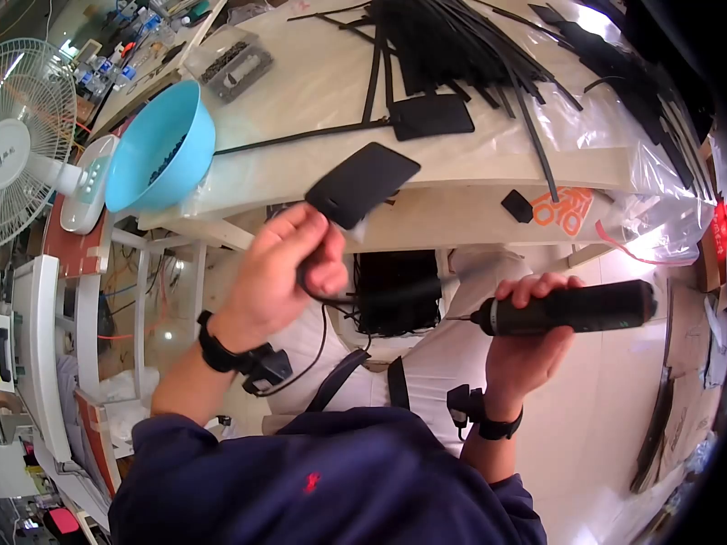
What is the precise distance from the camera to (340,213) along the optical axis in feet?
0.745

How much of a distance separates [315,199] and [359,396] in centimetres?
35.7

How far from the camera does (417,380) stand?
0.452 meters

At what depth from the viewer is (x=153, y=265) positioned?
1.334m

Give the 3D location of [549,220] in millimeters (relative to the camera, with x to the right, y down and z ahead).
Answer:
(480, -128, 586)

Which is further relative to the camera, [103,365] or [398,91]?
[103,365]

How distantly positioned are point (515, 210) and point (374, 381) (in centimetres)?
51.8

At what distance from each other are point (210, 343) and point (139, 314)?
1.235 metres

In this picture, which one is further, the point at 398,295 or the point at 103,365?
the point at 103,365

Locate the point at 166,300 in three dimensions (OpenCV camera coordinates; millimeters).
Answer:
(-1074, 158, 1250)

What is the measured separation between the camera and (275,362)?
0.258 metres

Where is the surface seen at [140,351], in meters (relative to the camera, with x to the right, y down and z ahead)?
(-1.073, 0.401, 1.001)

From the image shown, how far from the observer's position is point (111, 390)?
84.8cm

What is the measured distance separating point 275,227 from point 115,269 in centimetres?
197.9

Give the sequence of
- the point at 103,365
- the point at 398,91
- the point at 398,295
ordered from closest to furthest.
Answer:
the point at 398,91
the point at 398,295
the point at 103,365

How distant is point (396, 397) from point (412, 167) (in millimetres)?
371

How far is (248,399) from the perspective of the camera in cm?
111.0

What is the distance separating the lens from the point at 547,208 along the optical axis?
0.588 m

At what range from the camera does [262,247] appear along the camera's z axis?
226mm

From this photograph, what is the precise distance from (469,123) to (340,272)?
23.8 centimetres

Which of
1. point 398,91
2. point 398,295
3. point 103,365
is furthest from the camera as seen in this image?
point 103,365

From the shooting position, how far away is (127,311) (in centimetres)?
130.8
